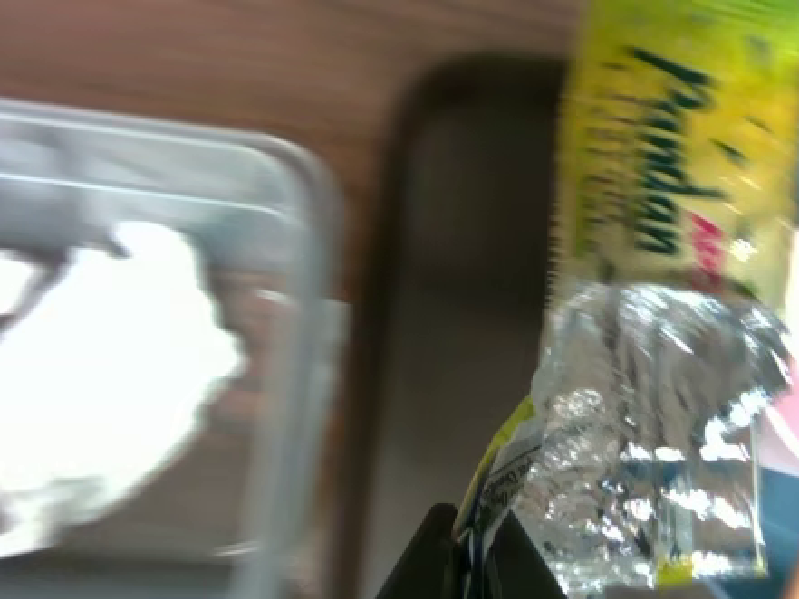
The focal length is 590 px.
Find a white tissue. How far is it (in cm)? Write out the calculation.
Pixel: (75, 399)
Edges: (6, 329), (151, 476)
Size in the image = √((151 - 6)² + (476 - 329)²) = 206 px
Physical size ≈ 7.0 cm
Distance = focal length · physical size / size in the image = 590 · 7.0 / 206 = 20.0 cm
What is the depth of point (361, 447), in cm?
22.2
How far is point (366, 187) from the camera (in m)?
0.245
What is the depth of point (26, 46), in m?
0.248
